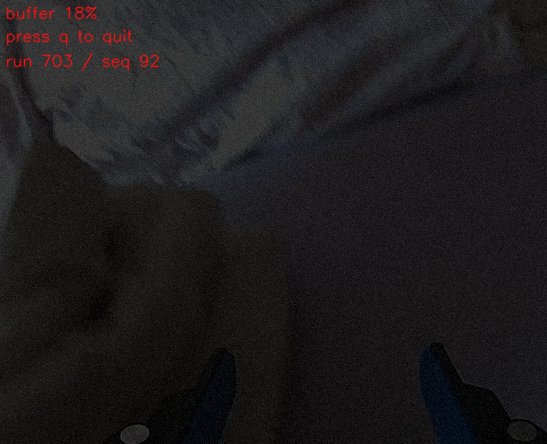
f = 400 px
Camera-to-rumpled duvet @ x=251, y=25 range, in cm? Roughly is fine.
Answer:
36 cm
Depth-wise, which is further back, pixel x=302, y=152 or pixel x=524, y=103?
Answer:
pixel x=302, y=152
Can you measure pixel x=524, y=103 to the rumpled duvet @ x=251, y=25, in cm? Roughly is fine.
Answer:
27 cm
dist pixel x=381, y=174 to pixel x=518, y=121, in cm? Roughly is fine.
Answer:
14 cm
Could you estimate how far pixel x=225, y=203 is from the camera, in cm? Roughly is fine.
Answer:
41 cm
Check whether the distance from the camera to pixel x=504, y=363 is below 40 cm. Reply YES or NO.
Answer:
YES
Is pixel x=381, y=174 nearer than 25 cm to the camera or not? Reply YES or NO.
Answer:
NO
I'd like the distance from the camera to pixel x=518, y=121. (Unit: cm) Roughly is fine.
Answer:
31 cm
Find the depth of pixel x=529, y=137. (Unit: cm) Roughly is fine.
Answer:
29 cm
